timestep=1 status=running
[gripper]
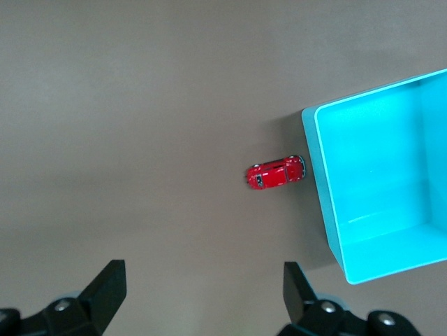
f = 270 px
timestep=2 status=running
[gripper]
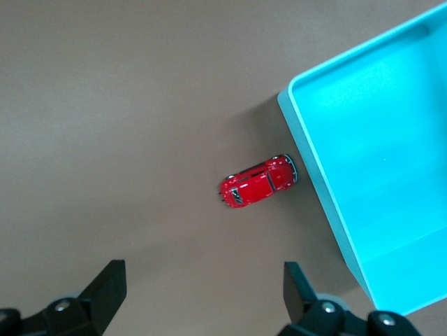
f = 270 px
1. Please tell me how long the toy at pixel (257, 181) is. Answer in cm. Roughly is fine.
11 centimetres.
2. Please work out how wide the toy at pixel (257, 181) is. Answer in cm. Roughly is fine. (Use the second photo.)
5 centimetres.
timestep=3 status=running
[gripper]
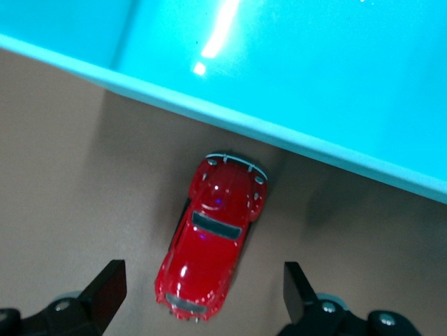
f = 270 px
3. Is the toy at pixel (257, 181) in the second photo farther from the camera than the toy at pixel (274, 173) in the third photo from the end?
No.
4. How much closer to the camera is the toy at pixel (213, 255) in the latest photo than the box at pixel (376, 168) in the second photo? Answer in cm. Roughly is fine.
24 centimetres.
